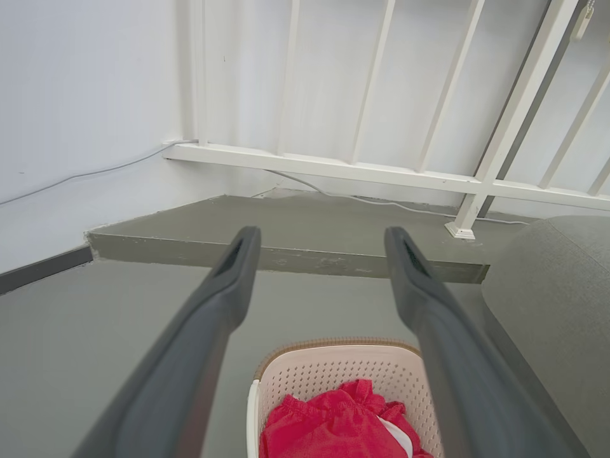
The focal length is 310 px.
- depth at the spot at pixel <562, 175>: 96.4 cm
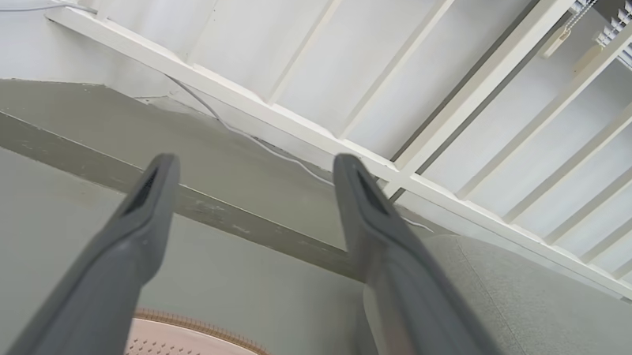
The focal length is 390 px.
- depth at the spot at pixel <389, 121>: 119.3 cm
